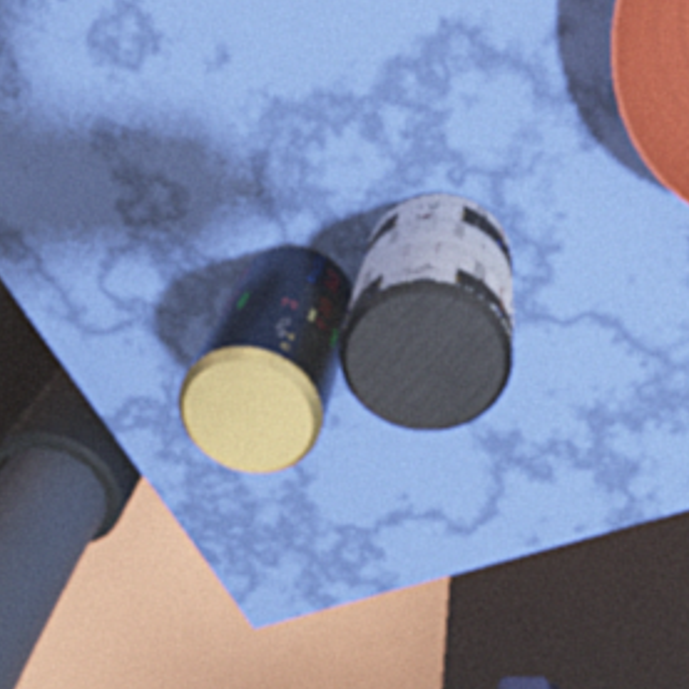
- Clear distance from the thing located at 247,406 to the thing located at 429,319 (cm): 1.0
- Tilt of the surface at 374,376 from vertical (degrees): 90
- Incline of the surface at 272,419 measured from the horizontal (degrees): 0
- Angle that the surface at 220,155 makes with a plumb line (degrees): 90
